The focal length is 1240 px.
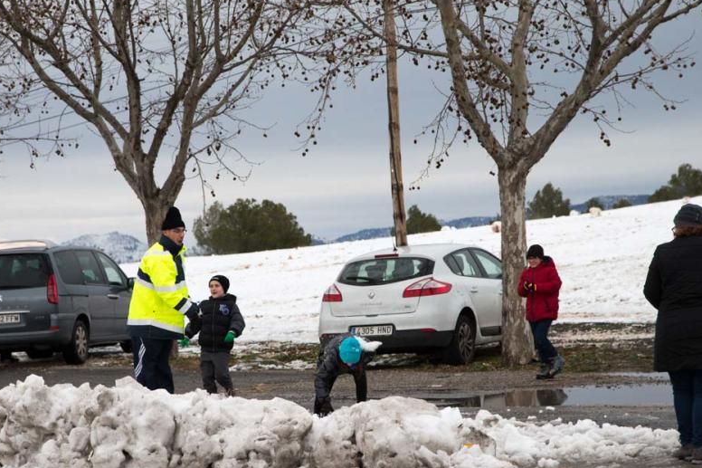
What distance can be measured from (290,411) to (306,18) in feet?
40.5

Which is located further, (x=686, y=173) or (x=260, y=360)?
(x=686, y=173)

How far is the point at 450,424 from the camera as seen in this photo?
8452 millimetres

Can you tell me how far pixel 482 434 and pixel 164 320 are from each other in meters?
3.45

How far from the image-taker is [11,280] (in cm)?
1906

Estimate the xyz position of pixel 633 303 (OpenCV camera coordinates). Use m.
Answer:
(6.28, 1.55, 27.55)

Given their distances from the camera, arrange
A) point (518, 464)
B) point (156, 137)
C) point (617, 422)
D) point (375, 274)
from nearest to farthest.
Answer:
point (518, 464) → point (617, 422) → point (375, 274) → point (156, 137)

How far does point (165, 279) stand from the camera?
10580 mm

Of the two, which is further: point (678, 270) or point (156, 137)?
point (156, 137)

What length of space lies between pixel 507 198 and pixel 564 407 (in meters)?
5.78

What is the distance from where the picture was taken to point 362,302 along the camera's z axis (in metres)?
16.0

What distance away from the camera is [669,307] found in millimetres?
8558

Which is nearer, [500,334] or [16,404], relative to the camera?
[16,404]

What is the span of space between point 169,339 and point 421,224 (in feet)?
210

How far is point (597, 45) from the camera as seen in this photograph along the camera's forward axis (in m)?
15.8

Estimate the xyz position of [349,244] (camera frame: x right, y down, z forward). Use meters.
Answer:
(-0.06, 0.47, 53.03)

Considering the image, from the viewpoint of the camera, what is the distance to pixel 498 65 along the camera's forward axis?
54.4 feet

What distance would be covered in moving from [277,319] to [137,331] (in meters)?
19.5

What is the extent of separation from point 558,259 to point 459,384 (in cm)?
2619

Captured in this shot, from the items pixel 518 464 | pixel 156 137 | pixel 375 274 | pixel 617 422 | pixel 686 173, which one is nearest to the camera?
pixel 518 464

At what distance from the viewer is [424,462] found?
26.5 feet

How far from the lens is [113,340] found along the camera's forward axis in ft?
68.3

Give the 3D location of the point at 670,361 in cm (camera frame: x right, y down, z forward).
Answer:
(218, 87, 844)
